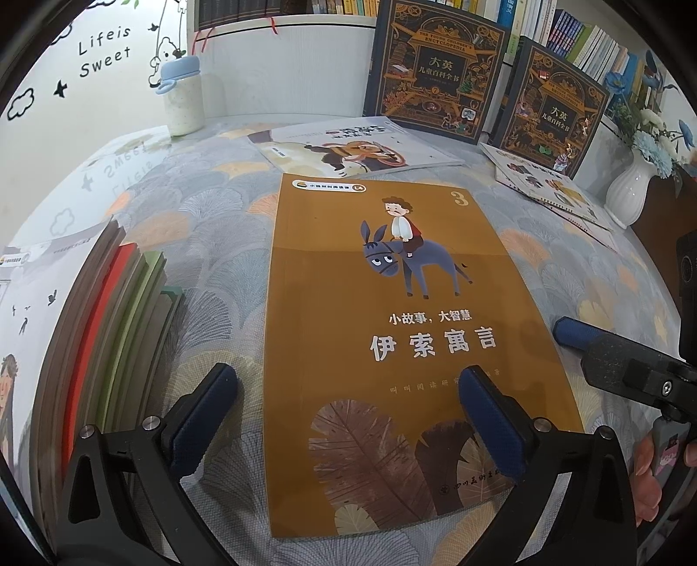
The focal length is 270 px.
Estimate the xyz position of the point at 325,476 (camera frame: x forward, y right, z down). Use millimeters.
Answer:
(85, -8, 72)

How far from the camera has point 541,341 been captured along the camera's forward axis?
13.0cm

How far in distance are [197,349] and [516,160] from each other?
0.474 meters

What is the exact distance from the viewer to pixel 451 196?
0.208 meters

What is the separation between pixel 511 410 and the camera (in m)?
0.069

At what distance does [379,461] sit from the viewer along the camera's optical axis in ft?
0.296

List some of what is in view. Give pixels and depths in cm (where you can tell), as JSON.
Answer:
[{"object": "white picture book", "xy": [357, 144], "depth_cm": 27.8}, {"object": "orange-brown book", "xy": [392, 331], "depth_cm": 12.6}, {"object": "patterned tablecloth", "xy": [209, 244], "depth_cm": 15.6}, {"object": "white vase", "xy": [627, 192]}, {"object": "bottle", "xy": [183, 100], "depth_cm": 27.4}]

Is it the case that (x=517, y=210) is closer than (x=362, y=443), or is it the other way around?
(x=362, y=443)

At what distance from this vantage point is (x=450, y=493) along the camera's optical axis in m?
0.081

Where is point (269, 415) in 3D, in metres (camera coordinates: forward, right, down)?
(0.098, -0.031, 0.051)

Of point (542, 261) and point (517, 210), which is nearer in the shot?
point (542, 261)

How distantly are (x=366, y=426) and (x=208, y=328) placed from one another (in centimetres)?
8.8

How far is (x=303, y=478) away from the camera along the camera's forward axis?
0.274 feet

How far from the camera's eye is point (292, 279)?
13.8cm

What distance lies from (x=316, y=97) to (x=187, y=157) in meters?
0.244

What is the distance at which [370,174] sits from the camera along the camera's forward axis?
23.0 cm

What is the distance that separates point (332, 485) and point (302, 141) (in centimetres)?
31.9

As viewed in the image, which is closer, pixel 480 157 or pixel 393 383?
pixel 393 383
